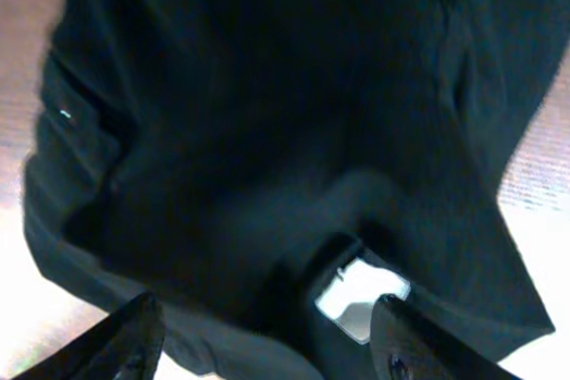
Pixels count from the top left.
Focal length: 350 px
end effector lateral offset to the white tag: right 0.038 metres
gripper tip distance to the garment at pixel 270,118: 0.063 metres
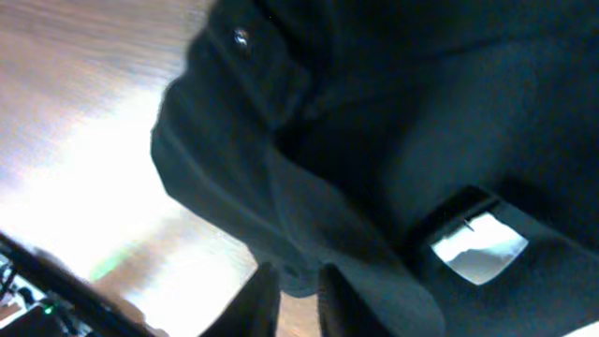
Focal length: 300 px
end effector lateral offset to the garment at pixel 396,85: right 0.038 metres
